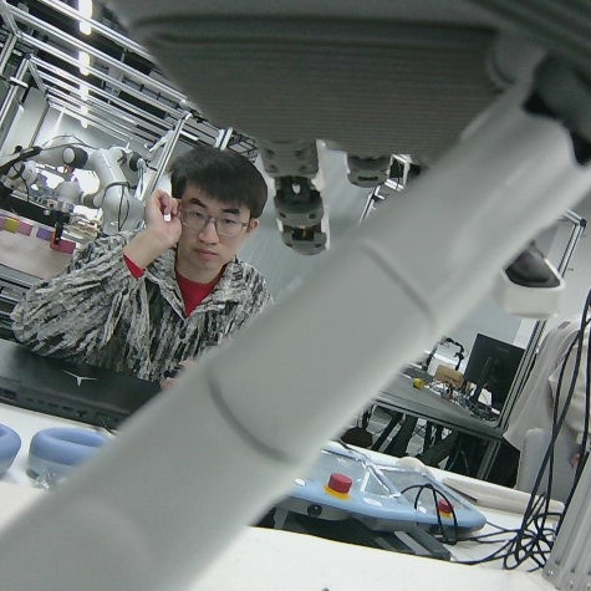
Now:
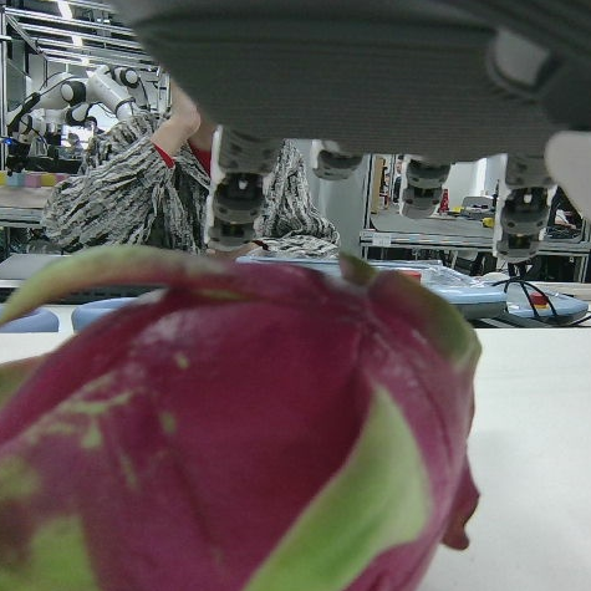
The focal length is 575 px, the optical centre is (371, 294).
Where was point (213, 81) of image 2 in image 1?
on the gripper
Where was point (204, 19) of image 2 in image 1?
on the gripper
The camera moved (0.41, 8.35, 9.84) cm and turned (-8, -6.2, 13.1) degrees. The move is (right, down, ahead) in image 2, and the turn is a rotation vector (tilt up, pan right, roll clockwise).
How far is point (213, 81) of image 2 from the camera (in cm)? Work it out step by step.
Same point in image 1: it moves with the camera, so can't triangulate
Depth ≈ 9.1 cm
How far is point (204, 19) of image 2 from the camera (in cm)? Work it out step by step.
Same point in image 1: it moves with the camera, so can't triangulate
Depth ≈ 8.2 cm
